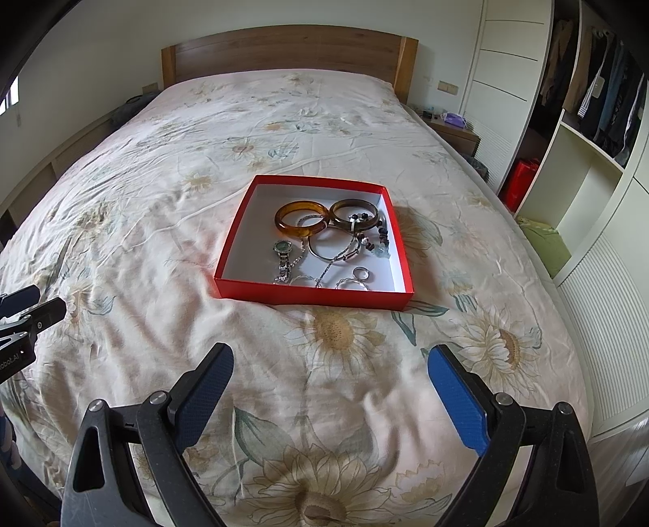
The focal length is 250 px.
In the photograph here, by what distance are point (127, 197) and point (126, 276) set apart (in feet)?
0.823

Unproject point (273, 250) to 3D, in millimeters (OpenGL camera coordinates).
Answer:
(-70, 33, -306)

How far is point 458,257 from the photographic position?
0.322 meters

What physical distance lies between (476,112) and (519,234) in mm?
1490

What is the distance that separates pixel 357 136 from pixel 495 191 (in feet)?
3.946

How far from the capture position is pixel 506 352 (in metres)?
0.231

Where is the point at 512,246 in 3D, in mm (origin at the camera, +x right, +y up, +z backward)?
(313, 52, -346)

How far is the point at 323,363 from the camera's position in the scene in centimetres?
21.9

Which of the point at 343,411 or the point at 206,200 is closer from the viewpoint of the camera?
the point at 343,411

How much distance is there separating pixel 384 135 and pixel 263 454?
2.547 feet

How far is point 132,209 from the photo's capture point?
352mm

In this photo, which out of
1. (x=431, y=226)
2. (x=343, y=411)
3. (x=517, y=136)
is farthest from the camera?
(x=517, y=136)

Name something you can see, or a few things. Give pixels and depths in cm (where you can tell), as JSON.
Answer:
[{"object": "small silver ring", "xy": [360, 274]}, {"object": "translucent amber bangle", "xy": [302, 218]}, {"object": "metal strap", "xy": [282, 253], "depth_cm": 30.0}, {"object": "thin silver hoop bracelet", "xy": [325, 253]}, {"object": "darker brown bangle", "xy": [354, 212]}, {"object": "brown wooden headboard", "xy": [283, 52]}]

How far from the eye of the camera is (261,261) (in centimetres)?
29.3

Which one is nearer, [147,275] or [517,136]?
[147,275]

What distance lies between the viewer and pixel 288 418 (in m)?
0.186

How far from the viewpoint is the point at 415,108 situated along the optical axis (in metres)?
1.495

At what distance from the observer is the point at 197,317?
235 mm
